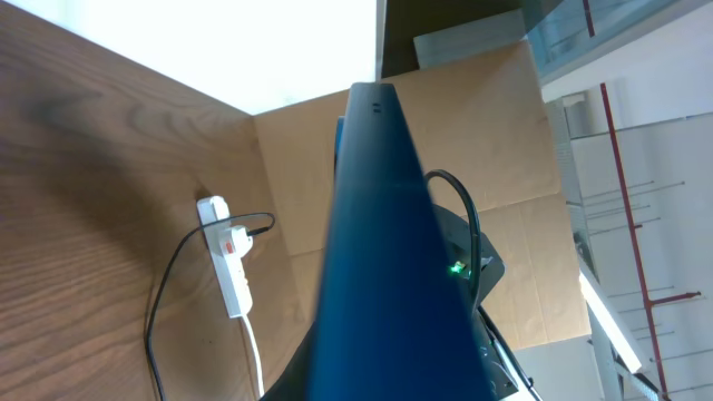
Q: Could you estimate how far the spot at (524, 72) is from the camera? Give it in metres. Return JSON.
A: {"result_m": 0.93}
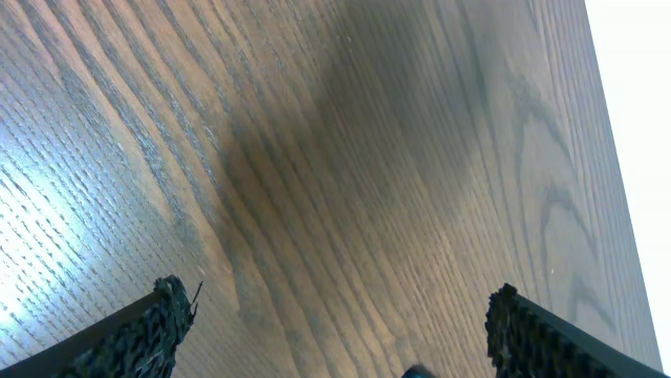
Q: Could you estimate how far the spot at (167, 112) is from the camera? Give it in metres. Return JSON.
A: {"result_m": 0.16}
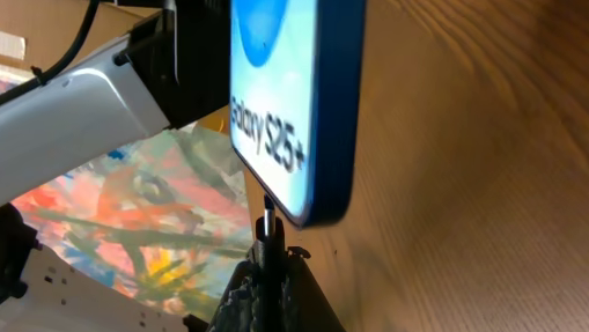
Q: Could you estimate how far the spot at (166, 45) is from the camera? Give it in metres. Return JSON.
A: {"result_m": 0.20}
